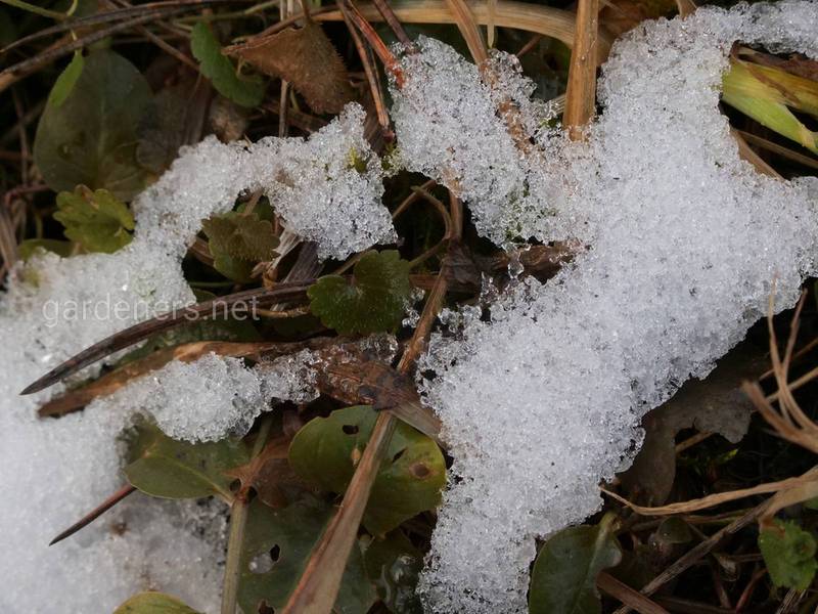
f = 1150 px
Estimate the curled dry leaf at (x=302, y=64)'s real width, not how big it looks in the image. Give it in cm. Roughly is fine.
1 cm
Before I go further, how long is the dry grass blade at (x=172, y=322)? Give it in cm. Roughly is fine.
5 cm
